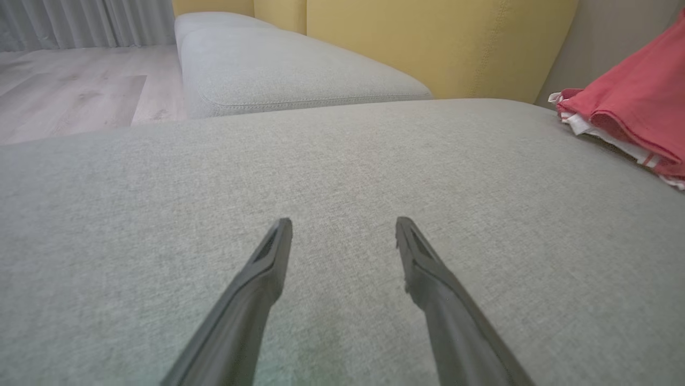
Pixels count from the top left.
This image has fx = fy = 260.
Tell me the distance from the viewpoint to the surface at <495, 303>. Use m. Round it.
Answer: about 0.12 m
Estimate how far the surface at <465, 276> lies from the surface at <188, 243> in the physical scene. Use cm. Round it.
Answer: about 14 cm
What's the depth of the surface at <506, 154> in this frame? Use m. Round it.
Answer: about 0.25 m
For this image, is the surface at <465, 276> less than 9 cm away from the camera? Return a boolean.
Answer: false
